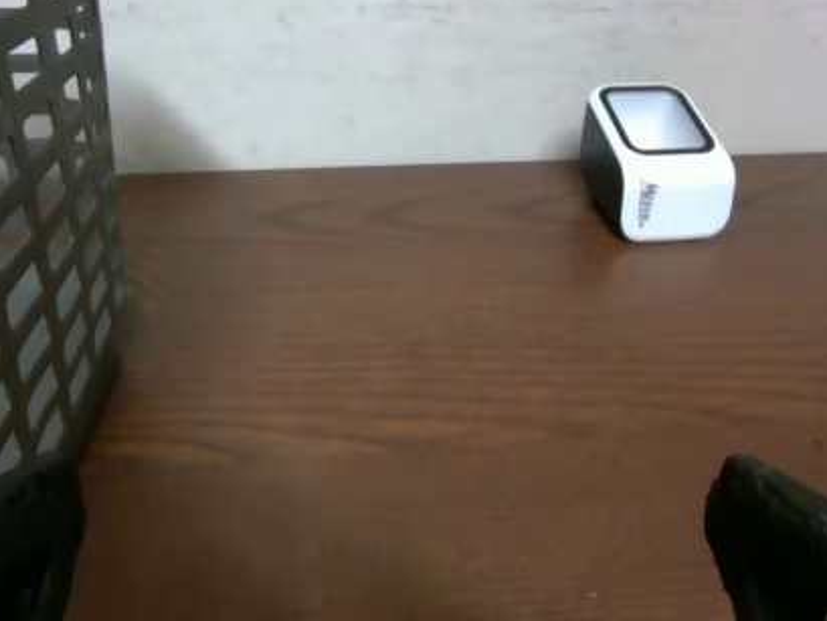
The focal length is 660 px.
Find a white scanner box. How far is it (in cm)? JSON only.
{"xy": [658, 164], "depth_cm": 47.8}
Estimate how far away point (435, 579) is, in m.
0.264
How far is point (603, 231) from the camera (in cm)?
51.6
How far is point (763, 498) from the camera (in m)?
0.083
